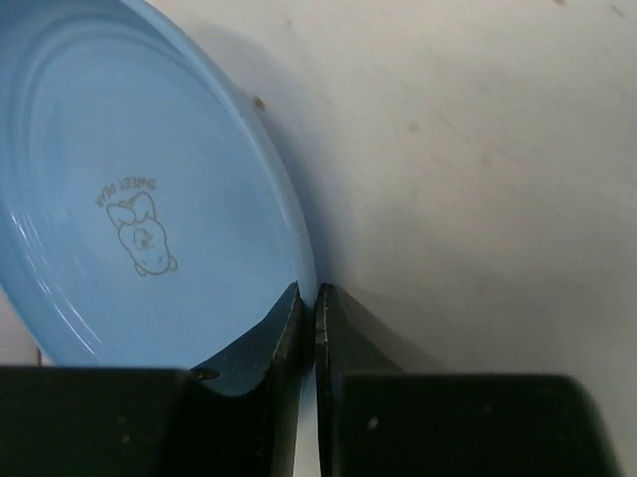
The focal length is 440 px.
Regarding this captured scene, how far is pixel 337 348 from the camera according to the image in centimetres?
9.0

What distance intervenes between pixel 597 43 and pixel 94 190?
0.19m

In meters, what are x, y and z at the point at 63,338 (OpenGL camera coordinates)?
(-0.132, -0.052, -0.230)

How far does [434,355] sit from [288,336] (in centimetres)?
4.5

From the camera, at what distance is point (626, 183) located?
0.280 ft

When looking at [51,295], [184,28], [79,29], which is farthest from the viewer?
[51,295]

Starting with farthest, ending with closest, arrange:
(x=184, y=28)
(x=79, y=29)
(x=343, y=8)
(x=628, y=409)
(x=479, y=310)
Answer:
(x=184, y=28), (x=79, y=29), (x=343, y=8), (x=479, y=310), (x=628, y=409)

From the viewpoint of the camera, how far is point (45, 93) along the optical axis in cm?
19.2

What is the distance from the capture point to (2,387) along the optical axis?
3.4 cm

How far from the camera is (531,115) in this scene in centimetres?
9.7

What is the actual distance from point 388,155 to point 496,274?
0.04 metres

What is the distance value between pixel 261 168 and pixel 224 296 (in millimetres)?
57

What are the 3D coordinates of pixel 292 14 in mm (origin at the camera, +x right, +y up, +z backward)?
(-9, 76, -150)

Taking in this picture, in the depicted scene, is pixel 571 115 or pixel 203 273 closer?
pixel 571 115

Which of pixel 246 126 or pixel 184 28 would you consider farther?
pixel 184 28

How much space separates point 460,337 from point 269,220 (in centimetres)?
7.3

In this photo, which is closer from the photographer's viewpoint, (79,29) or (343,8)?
(343,8)

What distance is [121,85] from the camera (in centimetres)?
17.1

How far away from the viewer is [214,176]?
16.1 centimetres

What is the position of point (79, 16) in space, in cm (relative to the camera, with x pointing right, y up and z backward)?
(-8.7, 8.1, -16.2)

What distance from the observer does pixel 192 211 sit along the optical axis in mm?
172

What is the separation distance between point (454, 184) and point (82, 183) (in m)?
0.17

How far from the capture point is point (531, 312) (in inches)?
4.00
